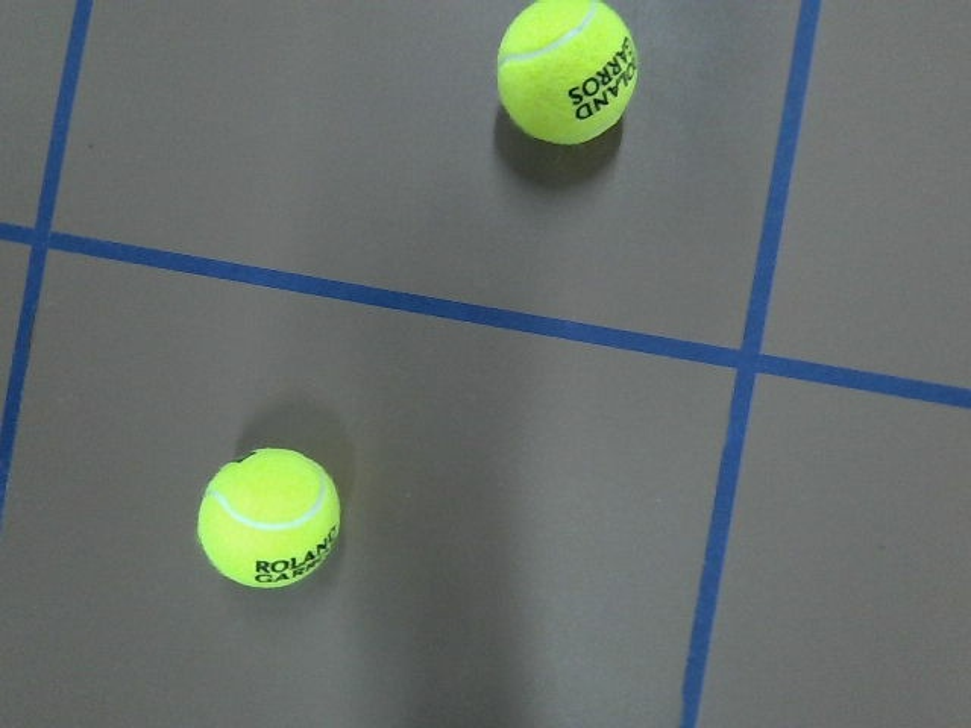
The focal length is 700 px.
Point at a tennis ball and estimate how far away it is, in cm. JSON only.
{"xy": [270, 507], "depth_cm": 32.9}
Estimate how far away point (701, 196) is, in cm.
37.1
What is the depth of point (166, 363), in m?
0.397
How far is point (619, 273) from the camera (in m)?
0.375
